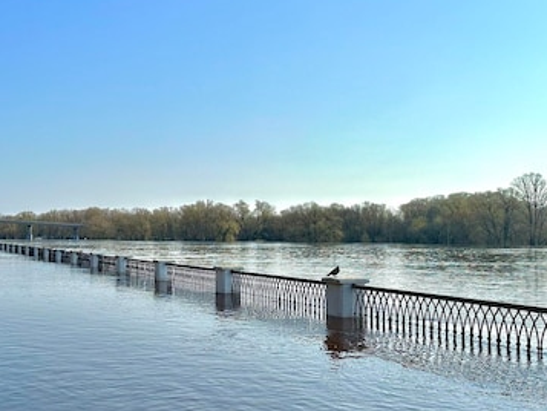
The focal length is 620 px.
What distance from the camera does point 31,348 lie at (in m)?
11.9

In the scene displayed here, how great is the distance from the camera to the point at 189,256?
7685cm

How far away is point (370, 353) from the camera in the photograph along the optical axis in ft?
41.5

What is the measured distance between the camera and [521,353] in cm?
1411

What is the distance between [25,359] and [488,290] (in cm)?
2720

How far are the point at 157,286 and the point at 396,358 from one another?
1766 centimetres

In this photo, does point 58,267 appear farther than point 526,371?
Yes

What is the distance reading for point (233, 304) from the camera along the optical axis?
841 inches

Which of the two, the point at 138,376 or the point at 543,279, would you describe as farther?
the point at 543,279

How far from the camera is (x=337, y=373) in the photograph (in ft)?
34.5

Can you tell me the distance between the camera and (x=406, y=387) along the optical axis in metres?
9.77

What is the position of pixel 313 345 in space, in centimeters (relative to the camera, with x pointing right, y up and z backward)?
(82, -299, -1328)

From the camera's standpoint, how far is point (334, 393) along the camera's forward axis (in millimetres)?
9110

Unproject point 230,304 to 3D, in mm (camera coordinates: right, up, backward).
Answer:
(-1520, -3447, -21330)

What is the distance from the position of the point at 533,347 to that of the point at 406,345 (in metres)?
3.91

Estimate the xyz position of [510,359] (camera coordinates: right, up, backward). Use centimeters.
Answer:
(466, -308, -1291)

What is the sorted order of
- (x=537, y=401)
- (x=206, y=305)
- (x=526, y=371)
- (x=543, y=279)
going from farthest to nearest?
1. (x=543, y=279)
2. (x=206, y=305)
3. (x=526, y=371)
4. (x=537, y=401)

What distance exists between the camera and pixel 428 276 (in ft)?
142

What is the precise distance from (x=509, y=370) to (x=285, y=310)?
29.9ft

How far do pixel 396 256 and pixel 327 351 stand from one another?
69.5 m

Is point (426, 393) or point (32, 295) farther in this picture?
point (32, 295)

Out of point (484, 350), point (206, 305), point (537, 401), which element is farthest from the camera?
point (206, 305)

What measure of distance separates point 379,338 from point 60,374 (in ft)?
25.8
